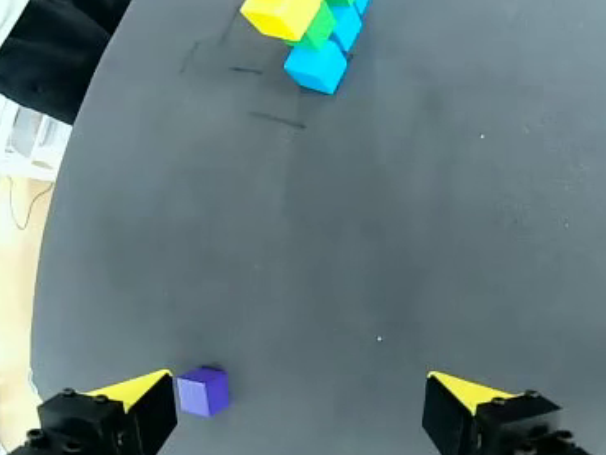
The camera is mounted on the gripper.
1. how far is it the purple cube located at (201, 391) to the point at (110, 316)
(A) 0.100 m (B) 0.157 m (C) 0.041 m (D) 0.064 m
B
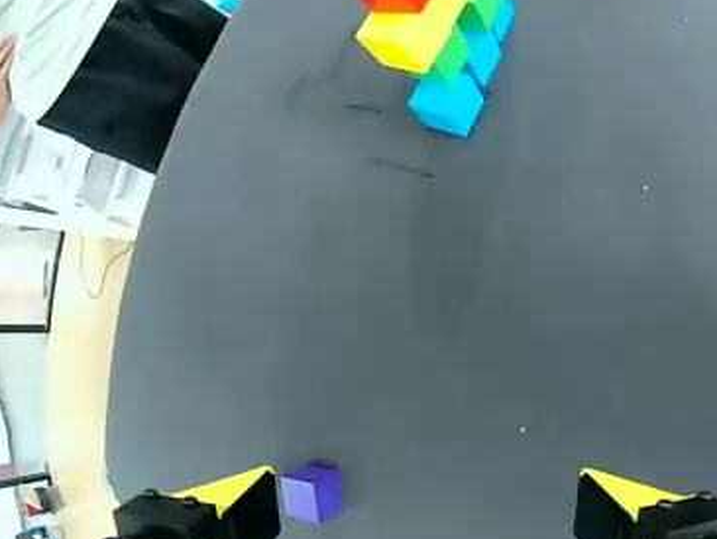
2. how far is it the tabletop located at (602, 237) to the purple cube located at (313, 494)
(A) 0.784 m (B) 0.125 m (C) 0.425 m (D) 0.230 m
D
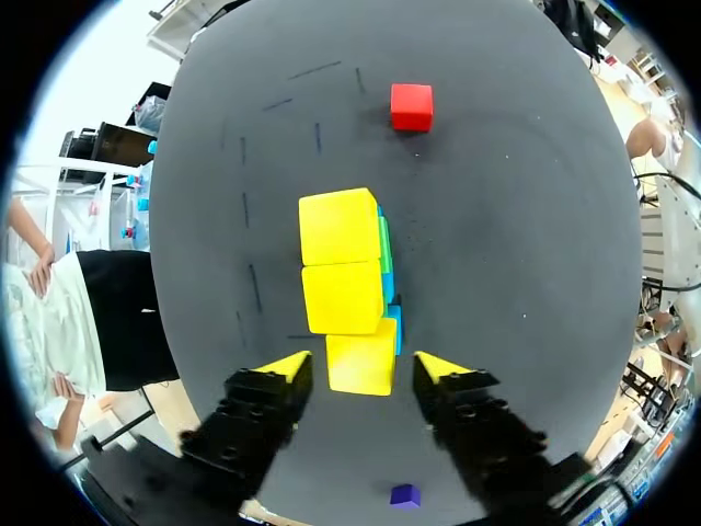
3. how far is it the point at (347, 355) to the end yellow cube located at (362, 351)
0.007 m
